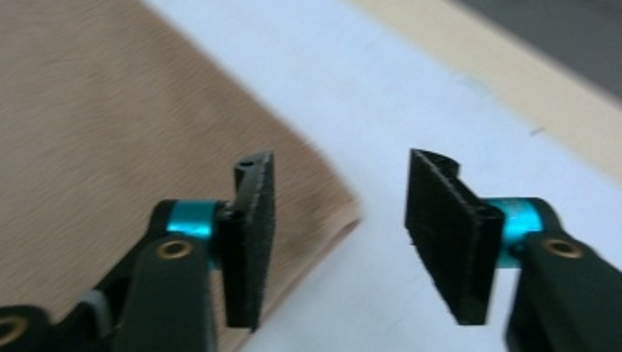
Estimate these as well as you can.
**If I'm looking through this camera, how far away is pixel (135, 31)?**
roughly 23.8 cm

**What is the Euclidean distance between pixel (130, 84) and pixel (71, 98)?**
roughly 3.3 cm

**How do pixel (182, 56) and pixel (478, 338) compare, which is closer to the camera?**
pixel (478, 338)

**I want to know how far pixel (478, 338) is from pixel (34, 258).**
roughly 21.0 cm

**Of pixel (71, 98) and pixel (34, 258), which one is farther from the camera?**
pixel (71, 98)

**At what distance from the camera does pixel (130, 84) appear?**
roughly 22.2 cm

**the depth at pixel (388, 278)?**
roughly 18.9 cm

